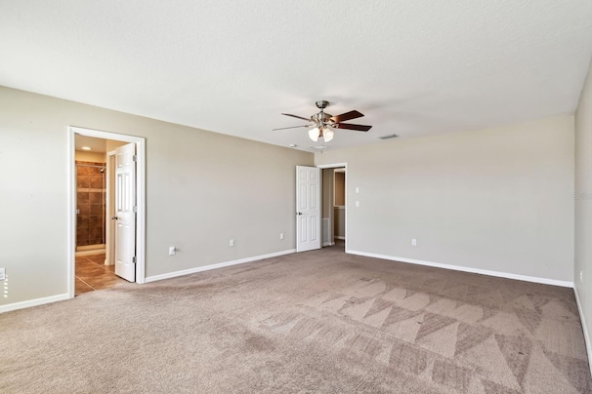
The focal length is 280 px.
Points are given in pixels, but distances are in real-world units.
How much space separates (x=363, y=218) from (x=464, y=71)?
407cm

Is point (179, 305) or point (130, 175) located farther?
point (130, 175)

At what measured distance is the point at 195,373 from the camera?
2092 mm

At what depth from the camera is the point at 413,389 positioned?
6.28 ft

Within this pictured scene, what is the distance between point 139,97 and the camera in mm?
3425

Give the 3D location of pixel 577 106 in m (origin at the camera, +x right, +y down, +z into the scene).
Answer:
(3.60, -1.16, 3.60)

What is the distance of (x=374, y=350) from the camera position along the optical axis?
240 cm

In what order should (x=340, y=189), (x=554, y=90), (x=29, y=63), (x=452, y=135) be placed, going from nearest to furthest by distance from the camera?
(x=29, y=63) → (x=554, y=90) → (x=452, y=135) → (x=340, y=189)

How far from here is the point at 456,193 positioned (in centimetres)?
510

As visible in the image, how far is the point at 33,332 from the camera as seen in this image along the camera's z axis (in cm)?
271

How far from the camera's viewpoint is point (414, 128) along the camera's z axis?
15.7 feet

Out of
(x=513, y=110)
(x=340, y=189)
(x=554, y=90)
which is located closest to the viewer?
(x=554, y=90)

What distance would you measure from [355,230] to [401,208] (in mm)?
1209

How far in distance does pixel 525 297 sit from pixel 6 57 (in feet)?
20.4

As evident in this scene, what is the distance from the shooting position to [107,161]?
17.9ft

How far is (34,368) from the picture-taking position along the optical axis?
7.06ft

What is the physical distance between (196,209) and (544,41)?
4.77 m

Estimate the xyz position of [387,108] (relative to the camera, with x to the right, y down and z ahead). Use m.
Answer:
(1.23, -1.19, 3.77)

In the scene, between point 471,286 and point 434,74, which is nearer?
point 434,74

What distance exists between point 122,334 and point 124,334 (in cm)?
2

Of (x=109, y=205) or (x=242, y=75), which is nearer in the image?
(x=242, y=75)

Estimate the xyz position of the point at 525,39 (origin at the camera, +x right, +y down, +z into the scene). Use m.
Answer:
(1.74, -1.20, 2.14)

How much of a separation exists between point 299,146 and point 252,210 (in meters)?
1.86
